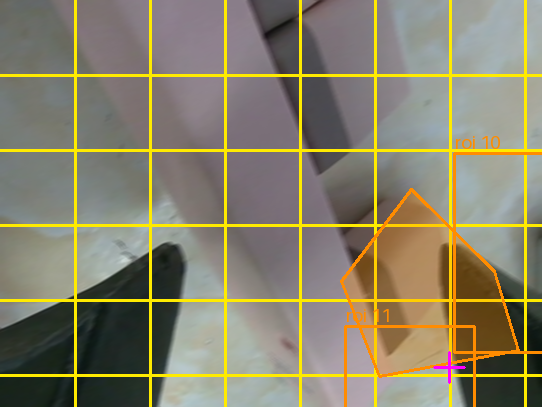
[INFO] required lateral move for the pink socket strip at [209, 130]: Left
